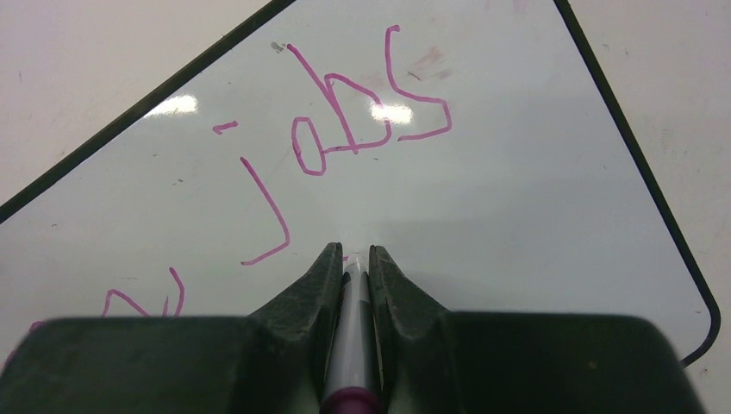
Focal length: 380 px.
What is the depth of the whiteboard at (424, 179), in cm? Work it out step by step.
Actual size ≈ 29.7 cm
Edge pixels: (45, 175), (655, 182)
Apparent size = √((655 − 45)² + (182 − 175)²) = 610 px
Depth = focal length × actual size ÷ apparent size = 380 × 29.7 ÷ 610 = 18.5 cm
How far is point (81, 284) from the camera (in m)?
0.18
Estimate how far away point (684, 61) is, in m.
0.29
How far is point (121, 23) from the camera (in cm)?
43.1
